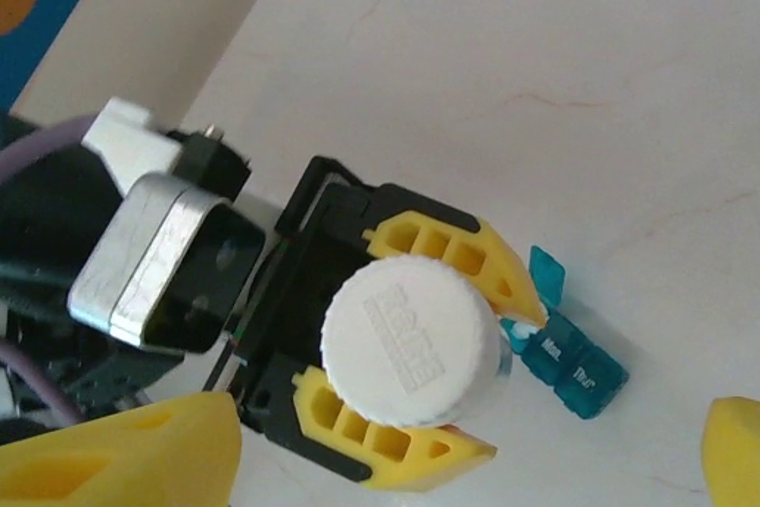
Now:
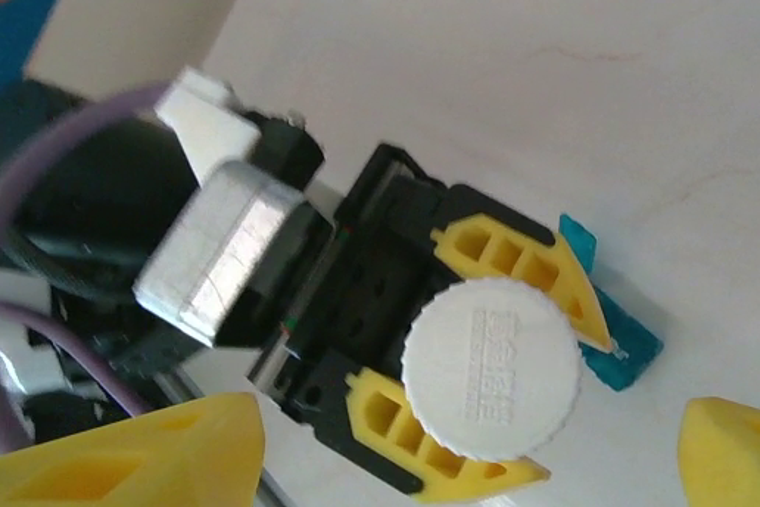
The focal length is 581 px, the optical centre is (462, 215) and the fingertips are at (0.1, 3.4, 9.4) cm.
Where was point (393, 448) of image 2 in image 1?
[340, 439]
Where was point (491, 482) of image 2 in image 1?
[436, 461]
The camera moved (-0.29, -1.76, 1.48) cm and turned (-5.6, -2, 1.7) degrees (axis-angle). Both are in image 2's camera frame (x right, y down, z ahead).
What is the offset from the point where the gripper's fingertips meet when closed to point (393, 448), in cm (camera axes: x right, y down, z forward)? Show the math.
In image 1: (340, 439)
Lens distortion: small
Corrected for the turn = (340, 439) rotated by (5.6, 2, -1.7) degrees = (370, 378)
Parallax in y = 378 - 448 = -70 px
Pixels from centre = 378 - 215 = 163 px
Depth = (focal length * move down - pixels from centre * move ahead) / parallax = (581 * (-1.76) - 163 * 1.48) / (-70) = (-1022.56 - 241.24) / (-70) = -1263.8 / (-70) = 18.1 cm
Right of the camera = (x - centre x) * depth / focal length = (393 - 462) * 18.1 / 581 = -2.1 cm
Down from the camera = (y - centre y) * depth / focal length = (448 - 215) * 18.1 / 581 = 7.3 cm
From the fingertips = (right, down, depth) - fingertips = (-2.1, 7.3, 18.1) - (0.1, 3.4, 9.4) = (-2.2, 3.9, 8.7) cm
Would the fingertips close on that exact spot? no
